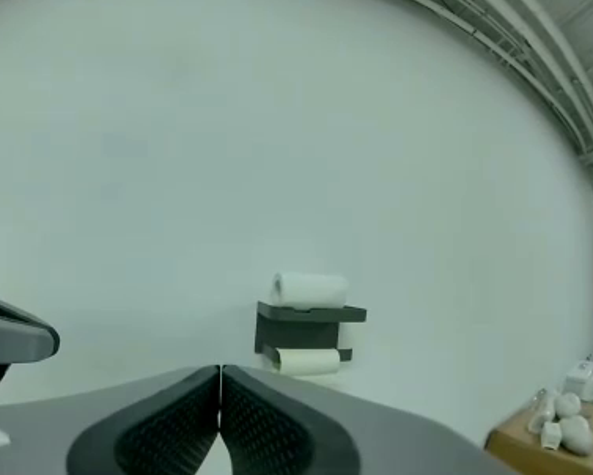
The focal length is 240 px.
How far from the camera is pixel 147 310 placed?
0.339 metres

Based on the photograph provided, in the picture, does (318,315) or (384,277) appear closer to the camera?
(318,315)

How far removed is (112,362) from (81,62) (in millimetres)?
726

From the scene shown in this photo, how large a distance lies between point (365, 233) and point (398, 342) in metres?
0.253

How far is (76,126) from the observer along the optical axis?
34.2cm

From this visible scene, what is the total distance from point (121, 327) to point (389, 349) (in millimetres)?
546

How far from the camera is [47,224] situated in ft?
0.952

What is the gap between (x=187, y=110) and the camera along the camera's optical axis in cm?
43.9

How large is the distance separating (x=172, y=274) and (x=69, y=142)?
0.368 meters

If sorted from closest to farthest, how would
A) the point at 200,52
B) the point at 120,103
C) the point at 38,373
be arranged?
the point at 38,373
the point at 120,103
the point at 200,52

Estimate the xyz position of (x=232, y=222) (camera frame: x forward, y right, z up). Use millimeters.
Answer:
(428, -117, 29)

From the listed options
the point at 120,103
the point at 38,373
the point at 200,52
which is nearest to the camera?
the point at 38,373

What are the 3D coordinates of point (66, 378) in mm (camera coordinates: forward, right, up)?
(253, -395, -259)

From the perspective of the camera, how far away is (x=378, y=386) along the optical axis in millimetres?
479

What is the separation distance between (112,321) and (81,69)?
0.618m

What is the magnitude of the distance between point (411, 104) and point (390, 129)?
6.86 inches

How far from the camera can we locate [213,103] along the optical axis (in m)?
0.465

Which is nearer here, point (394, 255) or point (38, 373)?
point (38, 373)

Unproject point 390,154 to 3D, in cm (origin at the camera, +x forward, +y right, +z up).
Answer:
(61.4, 24.8, 21.0)

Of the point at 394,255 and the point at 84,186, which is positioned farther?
the point at 394,255

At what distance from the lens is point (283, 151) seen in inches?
19.68

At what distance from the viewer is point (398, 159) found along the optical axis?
621 millimetres

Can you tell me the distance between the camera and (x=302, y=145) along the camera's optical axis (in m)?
0.520
